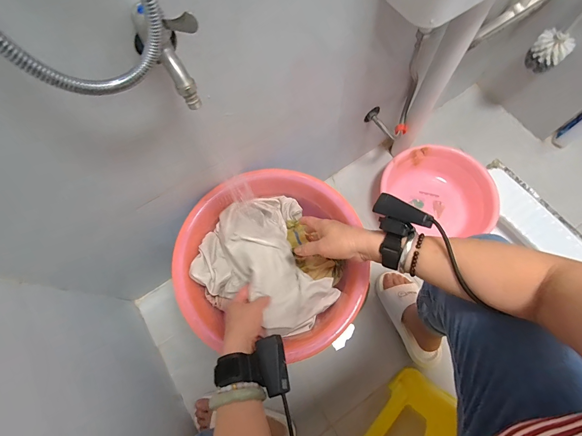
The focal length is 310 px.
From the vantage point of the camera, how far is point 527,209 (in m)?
0.876

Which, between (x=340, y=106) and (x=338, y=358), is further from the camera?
(x=338, y=358)

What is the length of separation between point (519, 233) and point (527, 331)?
2.107 ft

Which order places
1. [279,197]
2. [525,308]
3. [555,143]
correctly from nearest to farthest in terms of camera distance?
[525,308] < [279,197] < [555,143]

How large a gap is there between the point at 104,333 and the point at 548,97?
53.57 inches

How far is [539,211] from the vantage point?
2.867ft

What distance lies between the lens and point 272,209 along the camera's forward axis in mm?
626

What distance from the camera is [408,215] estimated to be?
37.5 centimetres

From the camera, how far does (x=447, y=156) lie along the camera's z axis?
864 millimetres

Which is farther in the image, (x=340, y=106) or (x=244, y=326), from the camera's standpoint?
(x=340, y=106)

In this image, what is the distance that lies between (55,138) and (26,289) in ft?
1.023

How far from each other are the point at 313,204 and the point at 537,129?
3.013 ft

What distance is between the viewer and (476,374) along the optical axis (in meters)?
0.391

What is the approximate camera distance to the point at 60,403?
1.476 ft

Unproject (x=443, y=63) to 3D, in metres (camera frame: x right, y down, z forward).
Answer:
(0.324, -0.328, 0.652)

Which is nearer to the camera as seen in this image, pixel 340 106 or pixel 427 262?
pixel 427 262

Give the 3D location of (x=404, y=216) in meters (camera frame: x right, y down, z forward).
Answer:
(0.140, -0.002, 0.379)

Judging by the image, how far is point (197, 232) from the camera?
0.595 m

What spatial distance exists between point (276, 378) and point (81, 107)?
398 millimetres

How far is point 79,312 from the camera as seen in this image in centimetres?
59.4

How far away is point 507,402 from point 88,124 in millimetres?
596

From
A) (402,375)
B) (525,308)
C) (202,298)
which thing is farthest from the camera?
(402,375)

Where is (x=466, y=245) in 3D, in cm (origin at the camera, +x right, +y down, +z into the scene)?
(20.1, 3.1, 35.0)
